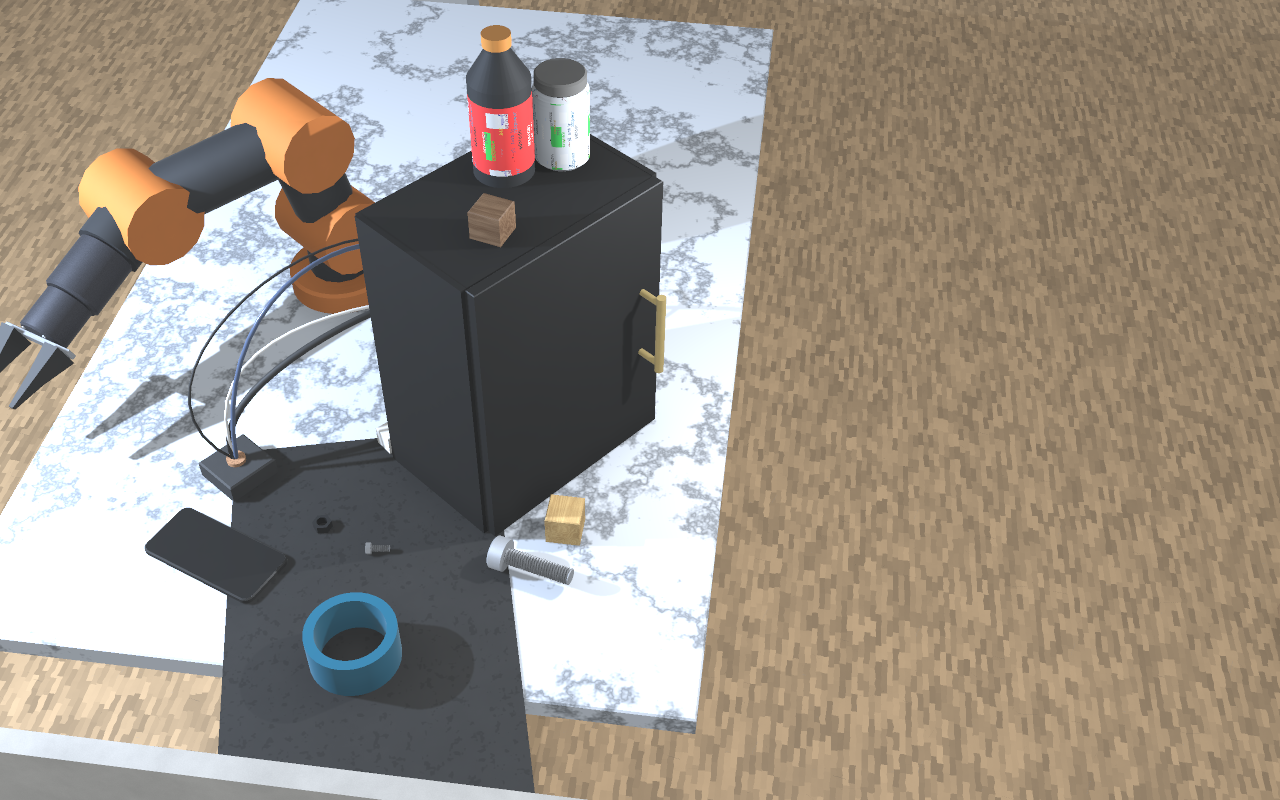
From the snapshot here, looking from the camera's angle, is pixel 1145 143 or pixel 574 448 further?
pixel 1145 143

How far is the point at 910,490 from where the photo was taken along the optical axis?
2.629m

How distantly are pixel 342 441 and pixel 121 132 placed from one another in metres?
2.012

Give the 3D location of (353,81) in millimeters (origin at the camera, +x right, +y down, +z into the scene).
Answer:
(-467, -519, 2286)

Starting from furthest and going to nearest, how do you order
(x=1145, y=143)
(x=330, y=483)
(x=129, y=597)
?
(x=1145, y=143) > (x=330, y=483) > (x=129, y=597)

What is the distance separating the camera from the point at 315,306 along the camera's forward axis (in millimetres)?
1882

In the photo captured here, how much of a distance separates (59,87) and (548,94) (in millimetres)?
2539

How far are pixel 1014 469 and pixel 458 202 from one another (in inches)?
60.84

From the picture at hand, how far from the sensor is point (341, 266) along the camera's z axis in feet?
6.012

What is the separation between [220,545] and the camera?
5.235ft

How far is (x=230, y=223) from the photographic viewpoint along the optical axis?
202.1 cm

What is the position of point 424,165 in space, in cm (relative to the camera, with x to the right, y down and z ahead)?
(-32.7, -35.6, 212.8)

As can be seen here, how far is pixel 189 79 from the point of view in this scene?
11.672 feet

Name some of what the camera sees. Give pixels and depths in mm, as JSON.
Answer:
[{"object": "bolt", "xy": [524, 561], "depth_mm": 1565}]

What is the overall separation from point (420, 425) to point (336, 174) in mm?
364

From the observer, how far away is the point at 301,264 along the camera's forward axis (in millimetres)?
1906

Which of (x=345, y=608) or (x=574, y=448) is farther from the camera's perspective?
(x=574, y=448)

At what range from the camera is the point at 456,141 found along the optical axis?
2173 mm
